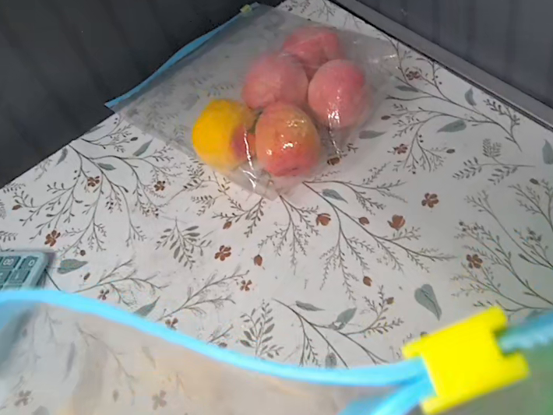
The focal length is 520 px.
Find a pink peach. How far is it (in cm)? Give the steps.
Position in the image: (339, 99)
Endpoints: (326, 63), (351, 127)
Apparent size = sqrt((351 - 326)**2 + (127 - 63)**2) = 69 px
True size ~ 7.0 cm
Depth = focal length * true size / apparent size = 520 * 7.0 / 69 = 52.8 cm
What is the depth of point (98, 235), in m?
0.576
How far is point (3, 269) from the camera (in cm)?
55.1
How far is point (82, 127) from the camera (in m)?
0.738
